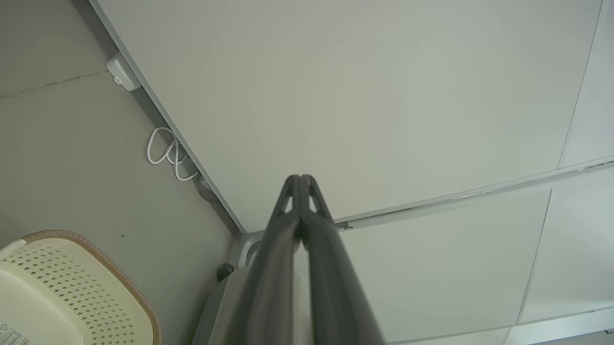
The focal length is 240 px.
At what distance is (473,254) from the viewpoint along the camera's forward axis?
1.017 metres

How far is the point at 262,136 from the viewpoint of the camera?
74.6 cm

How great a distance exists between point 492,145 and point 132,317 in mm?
1033

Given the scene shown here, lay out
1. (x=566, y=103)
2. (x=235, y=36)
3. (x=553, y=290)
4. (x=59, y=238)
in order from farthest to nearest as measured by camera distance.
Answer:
(x=553, y=290), (x=566, y=103), (x=235, y=36), (x=59, y=238)

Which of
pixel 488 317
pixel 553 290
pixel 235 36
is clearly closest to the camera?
pixel 235 36

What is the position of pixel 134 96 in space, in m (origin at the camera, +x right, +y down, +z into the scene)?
(-0.528, -0.212, 0.697)

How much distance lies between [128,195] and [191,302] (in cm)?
37.1

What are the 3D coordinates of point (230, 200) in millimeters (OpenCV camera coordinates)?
(-294, 130, 891)

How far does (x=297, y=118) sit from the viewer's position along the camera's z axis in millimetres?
710

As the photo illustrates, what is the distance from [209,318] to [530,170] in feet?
3.736

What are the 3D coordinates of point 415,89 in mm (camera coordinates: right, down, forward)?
(306, -216, 659)

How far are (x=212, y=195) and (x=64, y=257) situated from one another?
597 mm

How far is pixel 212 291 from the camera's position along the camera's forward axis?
72.7 cm

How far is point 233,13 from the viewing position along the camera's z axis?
1.858ft

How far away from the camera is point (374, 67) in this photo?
24.82 inches

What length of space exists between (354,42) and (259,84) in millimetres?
276

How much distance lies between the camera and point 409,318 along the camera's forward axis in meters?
1.327

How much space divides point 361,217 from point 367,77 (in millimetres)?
534

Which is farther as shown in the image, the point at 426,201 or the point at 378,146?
the point at 426,201

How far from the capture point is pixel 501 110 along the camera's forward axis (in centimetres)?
68.4

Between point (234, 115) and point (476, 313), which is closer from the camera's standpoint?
point (234, 115)

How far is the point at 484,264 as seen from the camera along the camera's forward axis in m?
1.051

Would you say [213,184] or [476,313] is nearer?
[213,184]
